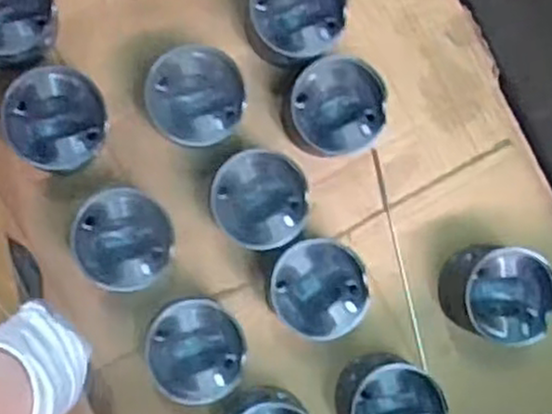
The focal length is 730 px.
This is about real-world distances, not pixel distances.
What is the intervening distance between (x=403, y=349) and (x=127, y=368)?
273mm

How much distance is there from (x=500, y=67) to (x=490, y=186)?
0.118 meters

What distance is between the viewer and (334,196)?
0.739m

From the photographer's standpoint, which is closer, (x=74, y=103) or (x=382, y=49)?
(x=74, y=103)

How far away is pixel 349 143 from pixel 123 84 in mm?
224

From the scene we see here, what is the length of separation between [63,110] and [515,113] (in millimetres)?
438

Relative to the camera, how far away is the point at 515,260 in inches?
26.51

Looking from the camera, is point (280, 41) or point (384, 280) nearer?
point (280, 41)

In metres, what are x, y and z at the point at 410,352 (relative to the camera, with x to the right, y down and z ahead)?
(0.133, 0.144, 0.735)

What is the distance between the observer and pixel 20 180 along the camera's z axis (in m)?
0.684

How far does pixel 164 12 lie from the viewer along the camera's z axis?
27.39 inches

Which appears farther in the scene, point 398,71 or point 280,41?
point 398,71

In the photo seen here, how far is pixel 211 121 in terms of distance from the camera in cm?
64.4

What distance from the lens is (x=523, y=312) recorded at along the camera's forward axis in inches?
27.53

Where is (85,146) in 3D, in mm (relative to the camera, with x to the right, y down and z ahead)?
(-165, -53, 632)

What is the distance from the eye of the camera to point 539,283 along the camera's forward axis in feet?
2.309

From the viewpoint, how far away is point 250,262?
2.359ft

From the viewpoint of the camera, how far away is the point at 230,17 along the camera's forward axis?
27.55 inches

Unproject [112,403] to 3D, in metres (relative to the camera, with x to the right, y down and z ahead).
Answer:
(-0.162, 0.194, 0.726)

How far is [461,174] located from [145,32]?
342 millimetres

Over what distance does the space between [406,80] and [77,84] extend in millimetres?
320
